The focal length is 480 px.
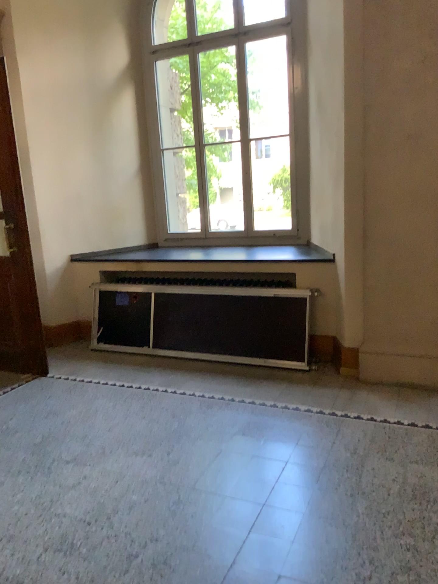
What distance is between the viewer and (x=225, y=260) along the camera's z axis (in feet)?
14.8

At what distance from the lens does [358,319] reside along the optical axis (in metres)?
3.71

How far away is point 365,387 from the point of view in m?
3.62

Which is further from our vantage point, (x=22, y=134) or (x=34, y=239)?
(x=34, y=239)

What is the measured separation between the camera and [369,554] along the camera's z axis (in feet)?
6.51

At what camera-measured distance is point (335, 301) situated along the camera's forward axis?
4.07 metres

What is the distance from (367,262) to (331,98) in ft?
4.21

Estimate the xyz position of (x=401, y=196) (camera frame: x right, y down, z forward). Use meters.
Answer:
(1.27, -0.62, 3.34)

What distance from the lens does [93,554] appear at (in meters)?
2.08

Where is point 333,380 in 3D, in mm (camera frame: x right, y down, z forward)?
(907, 752, 3799)

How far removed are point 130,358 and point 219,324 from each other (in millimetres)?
957

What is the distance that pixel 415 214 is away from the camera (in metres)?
3.31

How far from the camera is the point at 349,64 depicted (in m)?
3.34

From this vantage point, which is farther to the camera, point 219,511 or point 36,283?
point 36,283

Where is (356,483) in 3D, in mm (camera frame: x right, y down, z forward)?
(700, 1006, 2449)

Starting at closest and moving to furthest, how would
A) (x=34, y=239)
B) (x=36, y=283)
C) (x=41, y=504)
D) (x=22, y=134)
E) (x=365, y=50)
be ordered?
(x=41, y=504) < (x=365, y=50) < (x=22, y=134) < (x=34, y=239) < (x=36, y=283)

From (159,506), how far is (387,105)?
2.86 meters

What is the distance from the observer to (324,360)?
416cm

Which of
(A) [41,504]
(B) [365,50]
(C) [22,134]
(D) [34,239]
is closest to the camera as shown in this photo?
(A) [41,504]

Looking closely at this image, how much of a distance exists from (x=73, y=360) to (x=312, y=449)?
2.68 meters

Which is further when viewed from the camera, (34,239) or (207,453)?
(34,239)

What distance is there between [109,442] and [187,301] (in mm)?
1756

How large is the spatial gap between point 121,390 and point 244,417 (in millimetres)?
1134
